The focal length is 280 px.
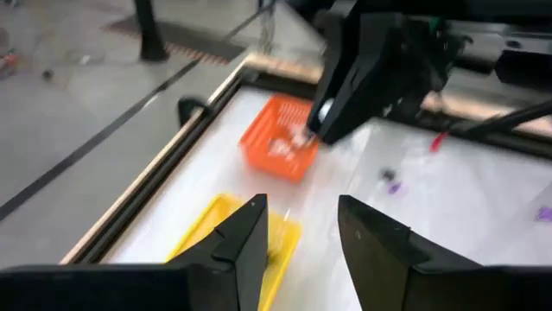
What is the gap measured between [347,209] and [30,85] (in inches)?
106.24

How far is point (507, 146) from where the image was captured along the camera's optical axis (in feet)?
1.772

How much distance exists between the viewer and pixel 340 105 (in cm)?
16.2

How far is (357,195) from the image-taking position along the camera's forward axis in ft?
1.414

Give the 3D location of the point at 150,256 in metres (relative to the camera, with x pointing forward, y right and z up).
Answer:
(0.338, -0.152, -0.122)

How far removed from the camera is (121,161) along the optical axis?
1559 millimetres

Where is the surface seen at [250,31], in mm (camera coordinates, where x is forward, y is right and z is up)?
(3040, -281, 1343)

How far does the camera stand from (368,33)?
15.1 centimetres

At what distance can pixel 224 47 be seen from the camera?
2728 mm

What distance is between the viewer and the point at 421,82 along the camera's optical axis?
16.6cm

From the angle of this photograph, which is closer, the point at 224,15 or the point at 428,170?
the point at 428,170

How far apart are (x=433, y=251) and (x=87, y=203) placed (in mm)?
1598

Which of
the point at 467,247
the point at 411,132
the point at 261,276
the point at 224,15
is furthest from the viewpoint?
the point at 224,15

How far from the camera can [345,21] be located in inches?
6.37

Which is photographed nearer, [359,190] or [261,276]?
[261,276]

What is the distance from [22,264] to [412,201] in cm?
144.3

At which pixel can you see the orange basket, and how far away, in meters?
(281, 142), 0.491 meters

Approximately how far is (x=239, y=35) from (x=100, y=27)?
1.407 meters
